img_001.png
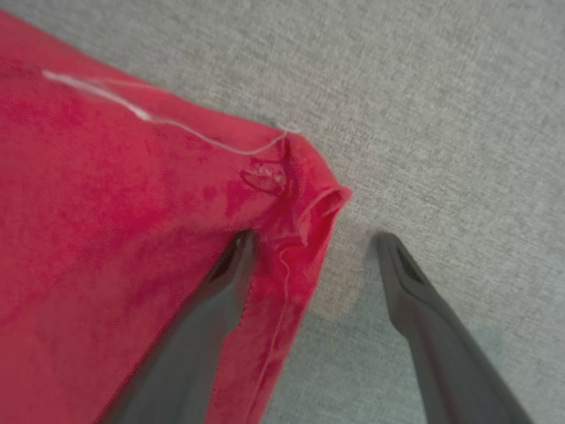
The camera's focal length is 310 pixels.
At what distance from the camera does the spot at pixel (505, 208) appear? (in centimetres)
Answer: 10.0 cm
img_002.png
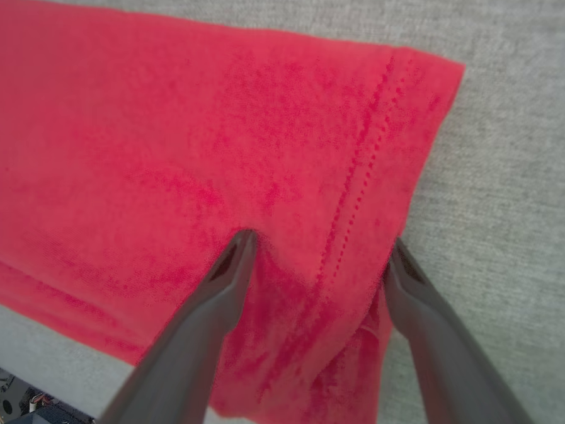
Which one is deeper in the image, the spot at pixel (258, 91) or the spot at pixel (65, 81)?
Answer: the spot at pixel (65, 81)
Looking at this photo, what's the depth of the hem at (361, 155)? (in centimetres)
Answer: 8.7 cm
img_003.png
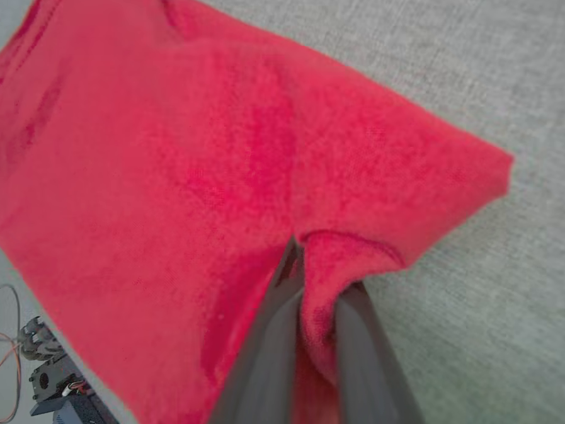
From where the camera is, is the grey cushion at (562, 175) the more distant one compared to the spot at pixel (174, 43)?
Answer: no
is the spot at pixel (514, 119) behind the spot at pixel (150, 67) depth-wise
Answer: no
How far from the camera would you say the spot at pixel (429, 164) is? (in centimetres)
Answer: 8.5 cm
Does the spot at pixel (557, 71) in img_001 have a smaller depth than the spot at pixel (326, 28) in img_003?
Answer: yes
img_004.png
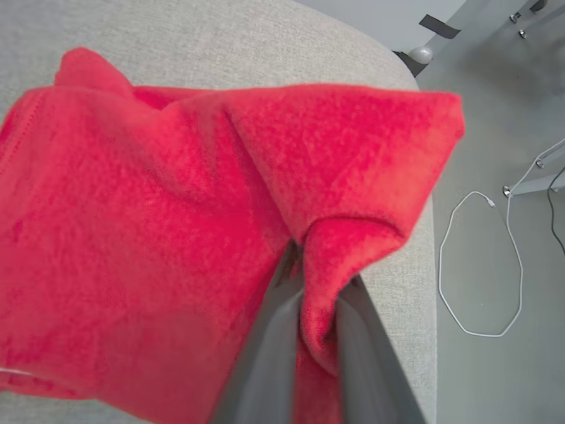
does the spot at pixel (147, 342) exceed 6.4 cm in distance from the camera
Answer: yes
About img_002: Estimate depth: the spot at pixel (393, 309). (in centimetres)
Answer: 8.4 cm
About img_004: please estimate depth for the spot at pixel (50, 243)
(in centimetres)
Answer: 14.4 cm
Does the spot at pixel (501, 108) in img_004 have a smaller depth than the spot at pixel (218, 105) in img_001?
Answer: no
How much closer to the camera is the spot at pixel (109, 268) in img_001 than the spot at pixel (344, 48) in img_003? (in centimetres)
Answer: 2.3 cm
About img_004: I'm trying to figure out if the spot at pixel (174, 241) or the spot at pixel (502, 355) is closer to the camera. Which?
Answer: the spot at pixel (174, 241)
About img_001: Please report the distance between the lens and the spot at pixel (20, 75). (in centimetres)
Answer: 8.3 cm
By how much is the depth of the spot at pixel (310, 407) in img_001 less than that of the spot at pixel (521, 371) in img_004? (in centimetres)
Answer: 74.2 cm
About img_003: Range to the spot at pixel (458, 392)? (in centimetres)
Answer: 9.1 cm
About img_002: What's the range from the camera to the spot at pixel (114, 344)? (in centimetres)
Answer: 14.3 cm
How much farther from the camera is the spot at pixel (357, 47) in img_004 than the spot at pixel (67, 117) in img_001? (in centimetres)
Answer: 22.7 cm
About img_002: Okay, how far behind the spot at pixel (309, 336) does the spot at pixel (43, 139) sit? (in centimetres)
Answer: 3.3 cm
